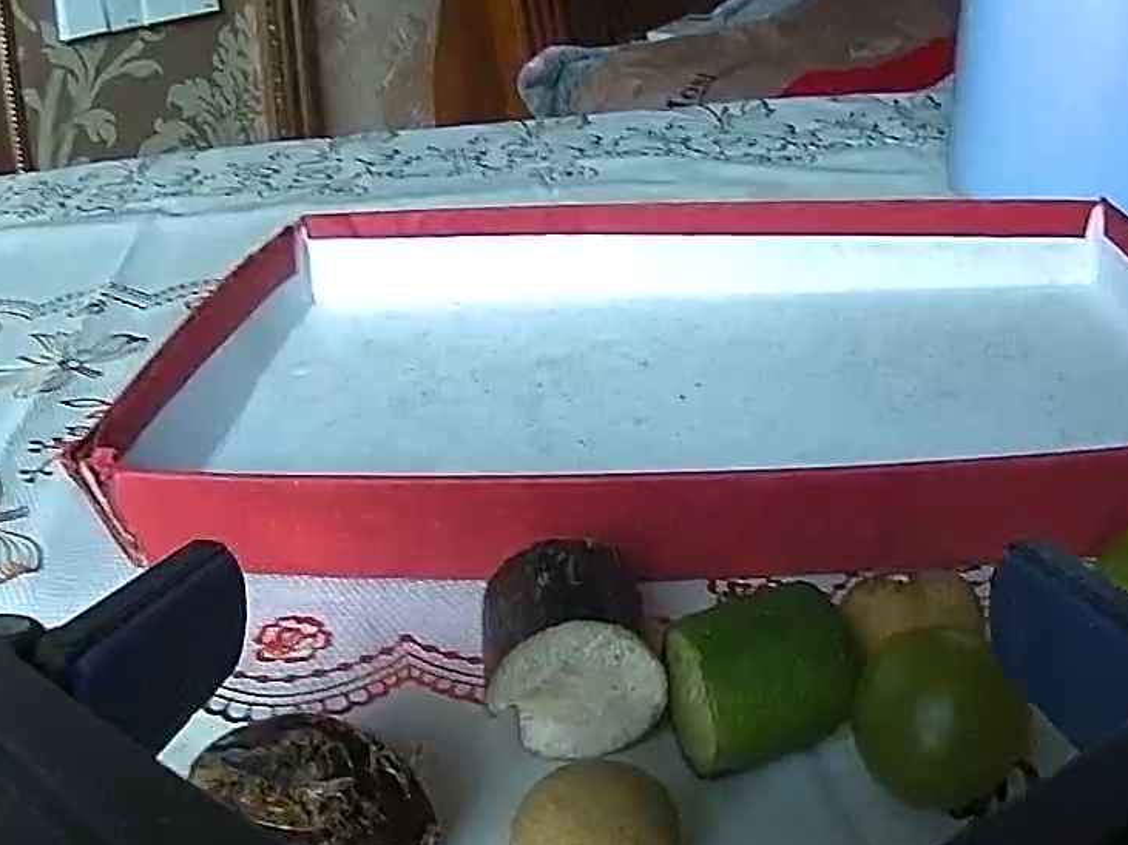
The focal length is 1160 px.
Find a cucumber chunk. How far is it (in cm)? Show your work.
Position in the image: (766, 676)
Edges: (668, 713), (856, 638)
Apparent span = sqrt((856 - 668)^2 + (713 - 638)^2) = 202 px
True span ≈ 3.8 cm
Distance = focal length * true span / apparent span = 1160 * 3.8 / 202 = 21.8 cm
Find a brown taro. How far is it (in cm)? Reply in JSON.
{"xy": [314, 784], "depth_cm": 17.7}
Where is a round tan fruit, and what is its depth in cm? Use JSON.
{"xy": [596, 822], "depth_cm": 17.1}
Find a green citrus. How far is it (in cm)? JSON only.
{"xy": [938, 717], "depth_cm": 18.7}
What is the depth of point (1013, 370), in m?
0.36
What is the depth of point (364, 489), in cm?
25.0
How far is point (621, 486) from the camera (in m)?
0.25
